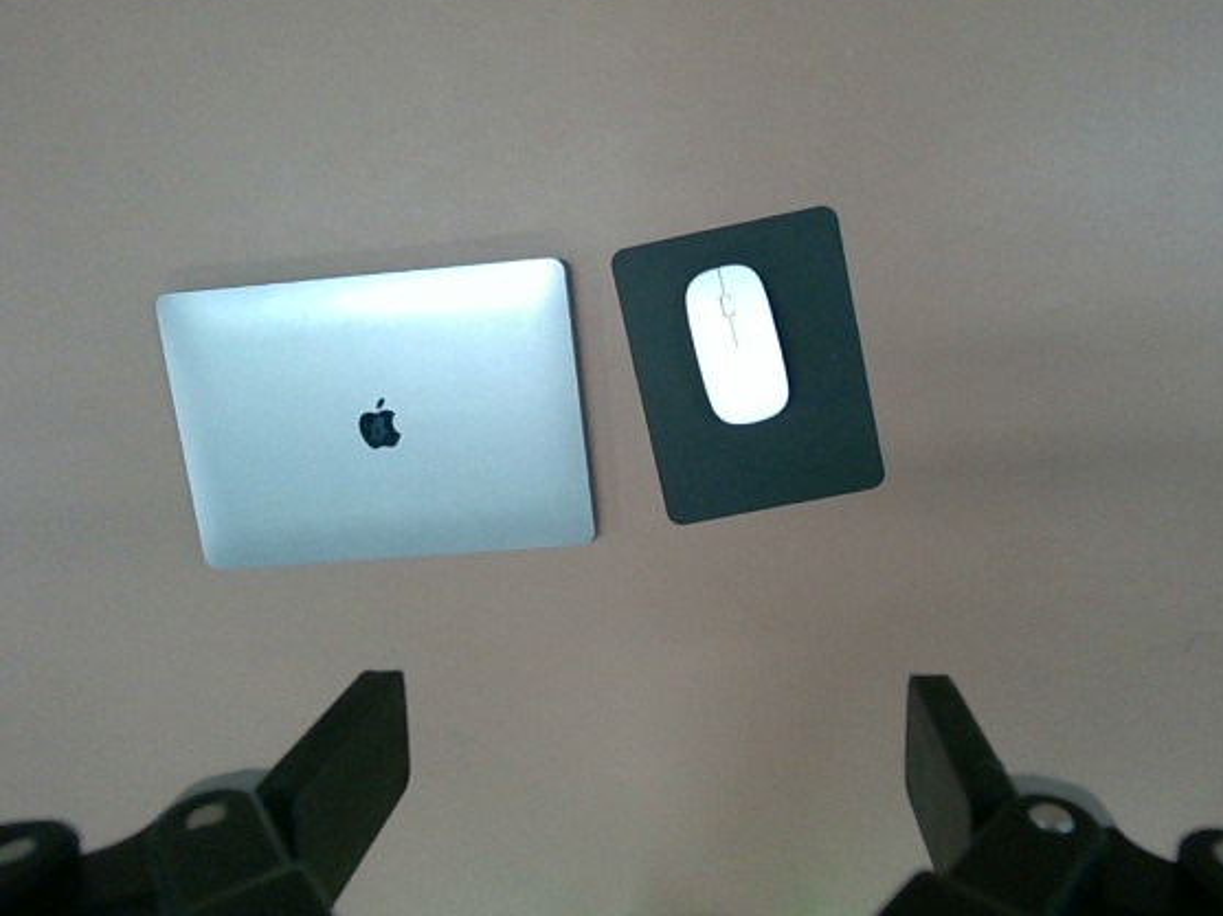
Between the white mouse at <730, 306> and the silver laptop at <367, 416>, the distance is 0.279 m.
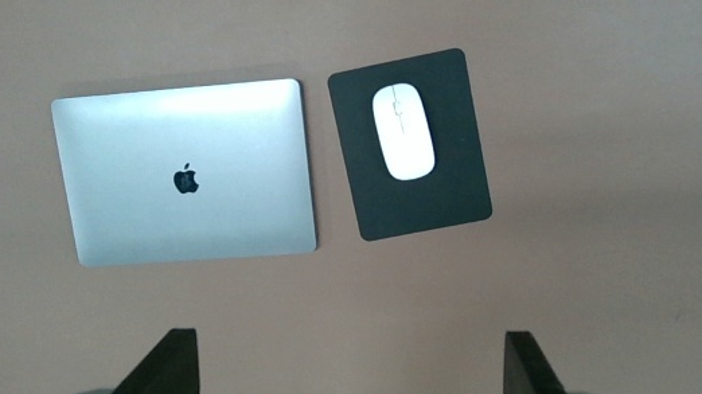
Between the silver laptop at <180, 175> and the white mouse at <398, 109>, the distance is 0.276 m.
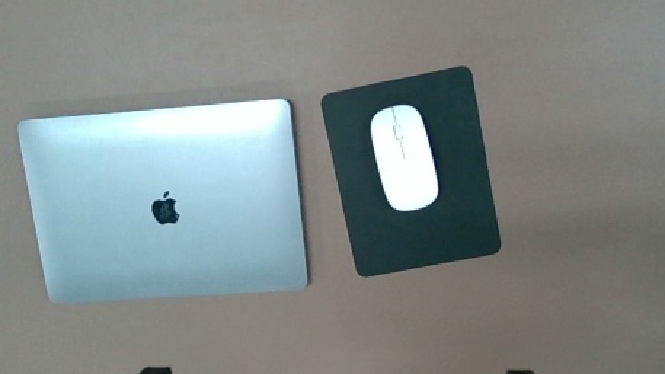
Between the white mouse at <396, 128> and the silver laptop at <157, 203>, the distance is 0.277 m.
